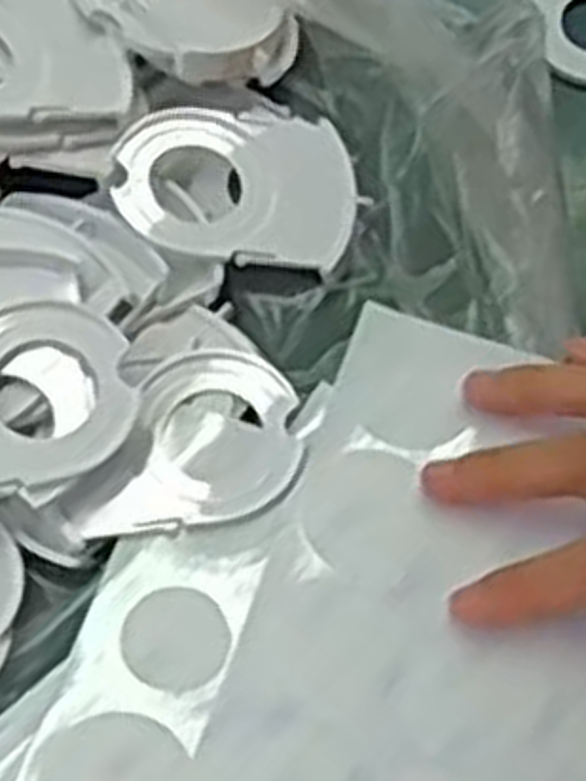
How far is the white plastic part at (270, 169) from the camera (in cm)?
45.3
